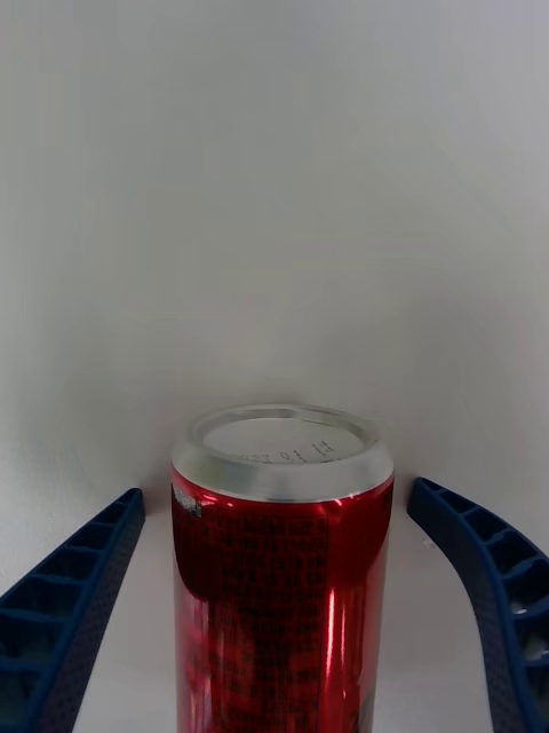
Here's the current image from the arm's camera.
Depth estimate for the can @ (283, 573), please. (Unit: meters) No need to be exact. approx. 0.09 meters
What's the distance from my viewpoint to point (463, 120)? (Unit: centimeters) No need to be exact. approx. 11 centimeters
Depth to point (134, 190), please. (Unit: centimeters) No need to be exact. approx. 12 centimeters
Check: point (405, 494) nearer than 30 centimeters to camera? yes
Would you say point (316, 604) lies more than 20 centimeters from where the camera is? no
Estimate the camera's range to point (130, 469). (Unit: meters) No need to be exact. approx. 0.14 meters
